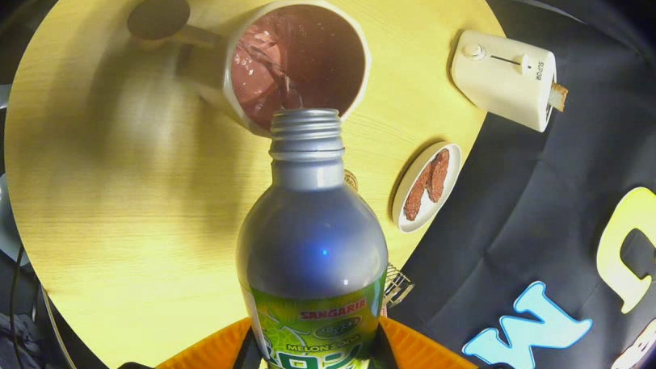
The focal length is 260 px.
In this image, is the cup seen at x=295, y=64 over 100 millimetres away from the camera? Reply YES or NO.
YES
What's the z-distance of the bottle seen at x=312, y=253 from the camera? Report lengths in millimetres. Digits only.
81
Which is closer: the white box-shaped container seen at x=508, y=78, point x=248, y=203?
point x=248, y=203
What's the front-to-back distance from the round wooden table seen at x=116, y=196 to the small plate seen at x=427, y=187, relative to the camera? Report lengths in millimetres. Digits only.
320
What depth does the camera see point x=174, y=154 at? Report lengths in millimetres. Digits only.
197
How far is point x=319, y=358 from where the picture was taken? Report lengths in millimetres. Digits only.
89
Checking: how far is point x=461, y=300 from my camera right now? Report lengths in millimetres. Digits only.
615
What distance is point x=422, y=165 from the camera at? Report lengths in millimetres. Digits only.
403
